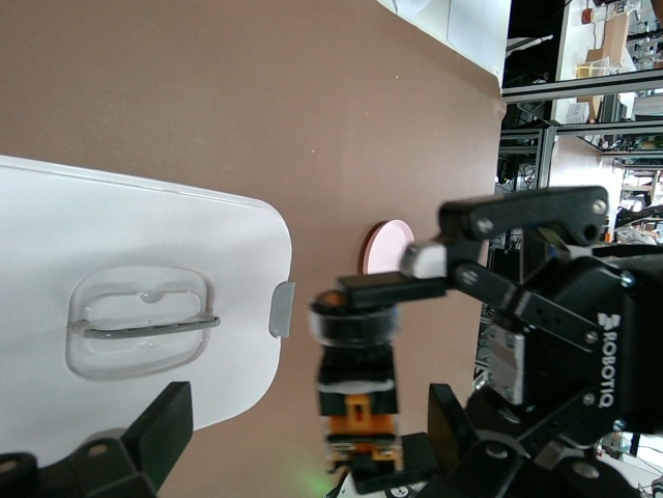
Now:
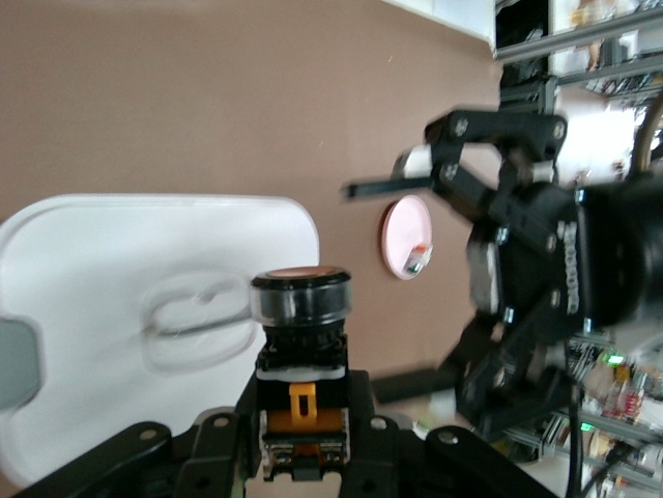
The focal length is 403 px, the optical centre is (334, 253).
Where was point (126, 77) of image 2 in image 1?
[108, 43]
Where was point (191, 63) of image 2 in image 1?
[184, 42]
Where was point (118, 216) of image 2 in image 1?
[59, 188]
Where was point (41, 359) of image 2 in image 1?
out of view
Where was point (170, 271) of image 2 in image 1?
[114, 260]
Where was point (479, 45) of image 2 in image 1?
[487, 78]
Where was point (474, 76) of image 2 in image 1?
[479, 109]
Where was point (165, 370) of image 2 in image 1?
[90, 374]
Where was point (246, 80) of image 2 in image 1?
[242, 70]
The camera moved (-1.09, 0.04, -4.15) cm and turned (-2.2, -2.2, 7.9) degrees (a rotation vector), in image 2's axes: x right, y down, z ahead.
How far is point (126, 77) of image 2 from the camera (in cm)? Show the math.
Same point in image 1: (108, 43)
Lens distortion: small
Corrected for the turn = (108, 43) rotated by (2.2, 2.2, -7.9) degrees = (96, 60)
Shift in x = 96 - 126 = -30 px
Pixels from centre = 96 - 334 = -238 px
Depth = (focal length × move right - pixels from centre × move ahead) / shift = (403 × (-1.09) - (-238) × (-4.15)) / (-30) = (-439.27 - 987.7) / (-30) = -1426.97 / (-30) = 47.6 cm
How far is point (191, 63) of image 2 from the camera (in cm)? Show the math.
Same point in image 1: (184, 42)
Lens distortion: small
Corrected for the turn = (184, 42) rotated by (2.2, 2.2, -7.9) degrees = (170, 47)
Shift in x = 170 - 191 = -21 px
Pixels from centre = 170 - 334 = -164 px
Depth = (focal length × move right - pixels from centre × move ahead) / shift = (403 × (-1.09) - (-164) × (-4.15)) / (-21) = (-439.27 - 680.6) / (-21) = -1119.87 / (-21) = 53.3 cm
